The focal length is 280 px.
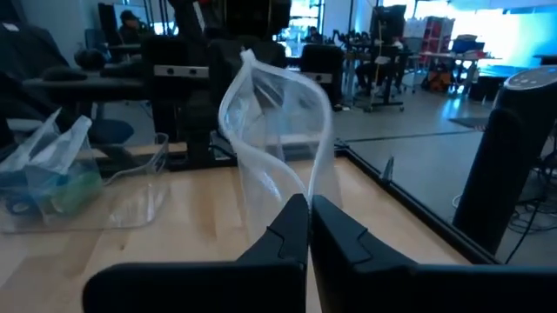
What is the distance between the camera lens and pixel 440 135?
364.2cm

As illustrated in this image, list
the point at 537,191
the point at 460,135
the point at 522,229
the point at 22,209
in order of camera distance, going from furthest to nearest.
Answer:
the point at 460,135 > the point at 537,191 > the point at 522,229 > the point at 22,209

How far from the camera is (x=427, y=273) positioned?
1.36 inches

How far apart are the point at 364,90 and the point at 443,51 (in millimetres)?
1780

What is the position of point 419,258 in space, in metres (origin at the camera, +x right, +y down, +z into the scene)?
(0.199, 0.146, 0.404)

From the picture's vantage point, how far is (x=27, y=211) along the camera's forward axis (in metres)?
0.421

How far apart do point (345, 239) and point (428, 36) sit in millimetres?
6471

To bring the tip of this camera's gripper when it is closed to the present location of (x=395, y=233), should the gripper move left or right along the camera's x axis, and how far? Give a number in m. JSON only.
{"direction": "right", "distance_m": 0.176}

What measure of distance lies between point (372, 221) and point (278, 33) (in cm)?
34.7

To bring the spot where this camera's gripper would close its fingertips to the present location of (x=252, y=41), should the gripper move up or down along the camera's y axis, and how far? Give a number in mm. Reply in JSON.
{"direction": "up", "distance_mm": 132}

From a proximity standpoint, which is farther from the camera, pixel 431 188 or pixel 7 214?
pixel 431 188

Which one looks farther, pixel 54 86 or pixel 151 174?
pixel 54 86

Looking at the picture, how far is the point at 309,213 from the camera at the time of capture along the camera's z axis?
0.088 metres

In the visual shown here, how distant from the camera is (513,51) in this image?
4.610 m

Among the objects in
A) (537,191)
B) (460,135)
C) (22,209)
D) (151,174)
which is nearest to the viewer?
(22,209)

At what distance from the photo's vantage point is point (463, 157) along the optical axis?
2.959 metres

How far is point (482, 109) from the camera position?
4.900 m

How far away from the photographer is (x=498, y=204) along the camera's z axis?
864 millimetres

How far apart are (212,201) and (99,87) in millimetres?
676

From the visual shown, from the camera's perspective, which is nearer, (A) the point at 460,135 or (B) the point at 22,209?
(B) the point at 22,209

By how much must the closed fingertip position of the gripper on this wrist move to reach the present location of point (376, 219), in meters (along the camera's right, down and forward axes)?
(0.156, 0.089, 0.382)

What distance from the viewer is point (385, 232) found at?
1.504ft

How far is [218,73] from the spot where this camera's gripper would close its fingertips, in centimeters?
18.7

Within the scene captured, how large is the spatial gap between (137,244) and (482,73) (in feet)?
20.588

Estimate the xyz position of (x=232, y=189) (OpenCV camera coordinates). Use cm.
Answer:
(-9.8, 6.3, 57.1)

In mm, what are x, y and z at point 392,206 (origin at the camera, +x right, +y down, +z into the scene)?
(209, 92, 530)

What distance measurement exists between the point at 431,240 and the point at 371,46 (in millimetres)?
4640
